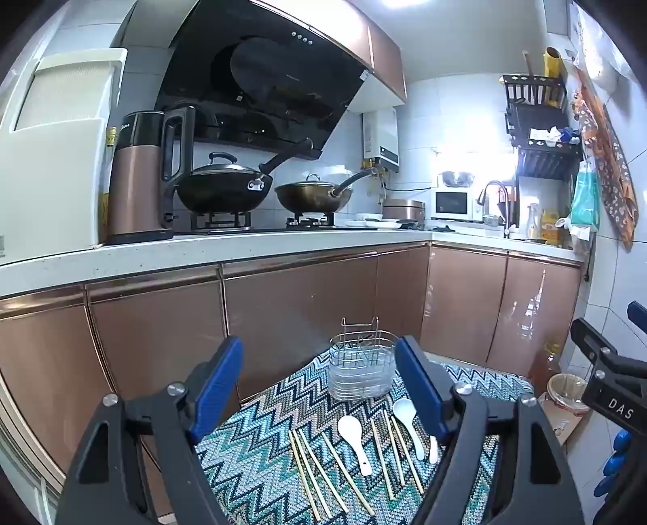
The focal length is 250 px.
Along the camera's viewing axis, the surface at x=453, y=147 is 61 in out.
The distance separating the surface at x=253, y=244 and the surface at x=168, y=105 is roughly 27 in.
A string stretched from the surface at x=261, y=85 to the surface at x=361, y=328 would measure 37 in.
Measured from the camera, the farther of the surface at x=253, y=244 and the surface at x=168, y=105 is the surface at x=168, y=105.
